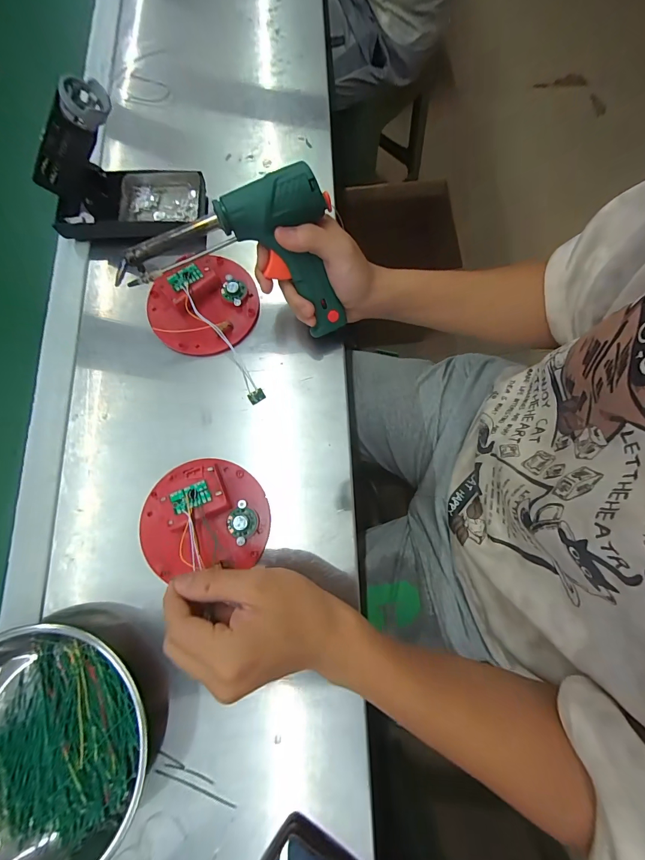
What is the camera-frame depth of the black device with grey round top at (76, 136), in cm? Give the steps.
Opposite edges: (89, 79), (55, 195)
Physical size parallel to the image plane ~ 11.9 cm
Size in pixels = sqrt((89 - 55)**2 + (195 - 79)**2) = 121 px
Focal length ~ 340 px
Distance from the camera = focal length * physical size / size in pixels = 340 * 11.9 / 121 = 33.4 cm
